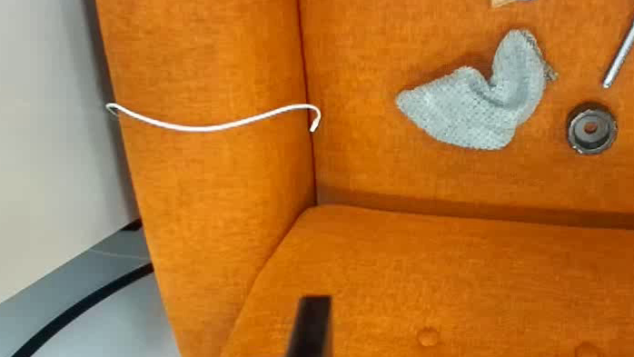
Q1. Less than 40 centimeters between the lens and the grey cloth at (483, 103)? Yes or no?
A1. No.

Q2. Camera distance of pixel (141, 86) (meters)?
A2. Roughly 0.847 meters.

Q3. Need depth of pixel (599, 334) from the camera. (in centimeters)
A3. Roughly 68.8 centimeters.

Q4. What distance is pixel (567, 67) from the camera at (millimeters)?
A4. Roughly 813 millimeters.

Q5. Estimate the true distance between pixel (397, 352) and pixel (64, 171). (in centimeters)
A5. Roughly 46.0 centimeters.

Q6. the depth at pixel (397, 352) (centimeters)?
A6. Roughly 71.7 centimeters.

